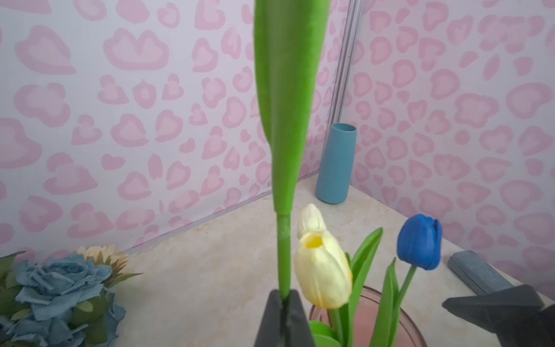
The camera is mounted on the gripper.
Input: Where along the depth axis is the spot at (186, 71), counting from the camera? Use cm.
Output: roughly 49 cm
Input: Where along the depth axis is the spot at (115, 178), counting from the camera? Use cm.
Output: roughly 48 cm
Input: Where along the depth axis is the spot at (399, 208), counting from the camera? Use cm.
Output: roughly 80 cm
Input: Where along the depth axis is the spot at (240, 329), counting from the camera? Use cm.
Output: roughly 42 cm
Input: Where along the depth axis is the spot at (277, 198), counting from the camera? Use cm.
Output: roughly 8 cm
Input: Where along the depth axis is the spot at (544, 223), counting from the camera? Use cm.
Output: roughly 55 cm
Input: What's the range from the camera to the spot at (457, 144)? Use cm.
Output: roughly 64 cm
